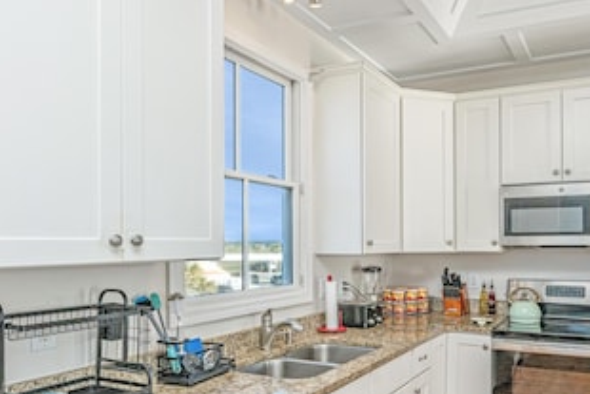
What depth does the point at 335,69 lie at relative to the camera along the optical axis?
3.20 m

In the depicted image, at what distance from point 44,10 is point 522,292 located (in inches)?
118

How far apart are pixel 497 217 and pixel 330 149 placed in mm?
1225

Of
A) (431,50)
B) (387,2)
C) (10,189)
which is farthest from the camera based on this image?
(431,50)

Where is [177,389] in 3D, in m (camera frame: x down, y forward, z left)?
(0.66, 1.83, 0.39)

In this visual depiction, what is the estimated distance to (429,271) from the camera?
152 inches

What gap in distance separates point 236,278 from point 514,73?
97.0 inches

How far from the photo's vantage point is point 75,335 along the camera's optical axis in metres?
1.83

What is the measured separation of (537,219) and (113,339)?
2.55m

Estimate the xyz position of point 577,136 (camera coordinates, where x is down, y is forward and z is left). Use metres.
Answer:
(-0.39, 3.14, -1.79)

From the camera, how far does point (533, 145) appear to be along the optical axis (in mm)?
3288

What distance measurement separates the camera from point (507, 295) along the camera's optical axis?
350cm

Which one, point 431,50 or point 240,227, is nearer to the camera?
point 240,227

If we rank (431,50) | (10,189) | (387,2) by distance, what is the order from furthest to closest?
(431,50), (387,2), (10,189)

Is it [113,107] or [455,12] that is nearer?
[113,107]

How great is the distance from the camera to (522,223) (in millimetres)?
3242

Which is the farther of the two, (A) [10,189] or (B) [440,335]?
(B) [440,335]

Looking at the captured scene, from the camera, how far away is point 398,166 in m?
3.46

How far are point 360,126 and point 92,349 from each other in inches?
74.6

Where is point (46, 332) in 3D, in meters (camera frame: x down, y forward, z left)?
(0.42, 1.72, 0.74)

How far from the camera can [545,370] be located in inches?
105

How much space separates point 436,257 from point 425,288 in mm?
246

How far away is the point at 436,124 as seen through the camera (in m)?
3.57
